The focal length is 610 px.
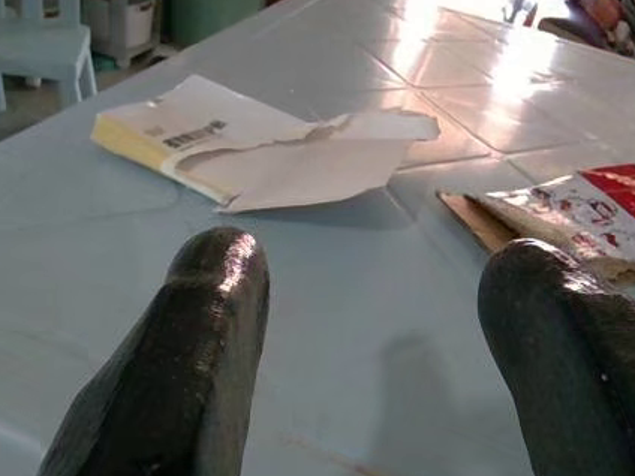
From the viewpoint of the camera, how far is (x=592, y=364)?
0.069 meters

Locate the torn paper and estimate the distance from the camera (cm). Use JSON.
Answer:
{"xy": [255, 138], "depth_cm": 31.8}

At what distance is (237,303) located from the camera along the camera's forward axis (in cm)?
8.1

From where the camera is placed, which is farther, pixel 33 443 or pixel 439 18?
pixel 439 18

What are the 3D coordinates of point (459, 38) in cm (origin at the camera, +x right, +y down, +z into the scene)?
(15.3, -21.7, 64.4)

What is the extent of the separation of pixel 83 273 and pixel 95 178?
0.064 meters

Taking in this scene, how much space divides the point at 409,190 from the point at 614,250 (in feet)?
0.349

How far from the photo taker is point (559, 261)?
9.2 cm

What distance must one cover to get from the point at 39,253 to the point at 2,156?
0.071 meters

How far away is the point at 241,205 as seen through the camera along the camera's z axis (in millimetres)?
271

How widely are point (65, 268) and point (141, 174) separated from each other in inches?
2.84

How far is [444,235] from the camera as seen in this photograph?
29.5 centimetres

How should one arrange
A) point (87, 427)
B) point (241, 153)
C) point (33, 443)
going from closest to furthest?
point (87, 427)
point (33, 443)
point (241, 153)

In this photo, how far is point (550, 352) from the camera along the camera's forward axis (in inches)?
3.07

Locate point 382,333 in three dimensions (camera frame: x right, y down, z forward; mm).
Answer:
(25, 36, 232)

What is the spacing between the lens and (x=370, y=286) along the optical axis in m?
0.253

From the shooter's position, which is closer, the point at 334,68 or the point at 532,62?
the point at 334,68

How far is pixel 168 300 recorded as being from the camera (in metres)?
0.079
